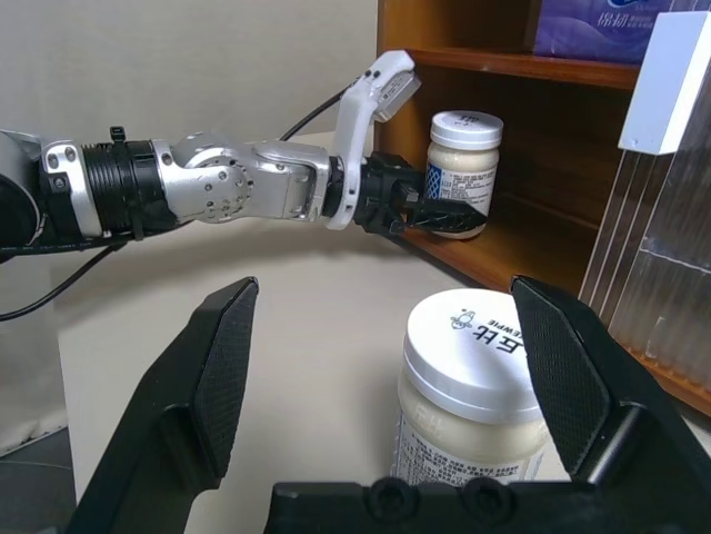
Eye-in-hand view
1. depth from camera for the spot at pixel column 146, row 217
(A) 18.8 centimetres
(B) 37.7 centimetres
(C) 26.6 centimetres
C
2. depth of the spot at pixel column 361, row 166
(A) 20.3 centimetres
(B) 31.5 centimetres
B
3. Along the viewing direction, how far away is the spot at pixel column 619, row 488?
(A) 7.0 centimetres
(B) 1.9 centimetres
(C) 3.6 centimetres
A
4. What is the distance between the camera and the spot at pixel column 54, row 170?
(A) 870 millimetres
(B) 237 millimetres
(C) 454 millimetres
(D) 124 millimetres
B
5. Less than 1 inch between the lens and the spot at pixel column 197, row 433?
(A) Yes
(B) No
B
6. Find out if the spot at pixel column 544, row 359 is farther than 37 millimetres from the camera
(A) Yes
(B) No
A
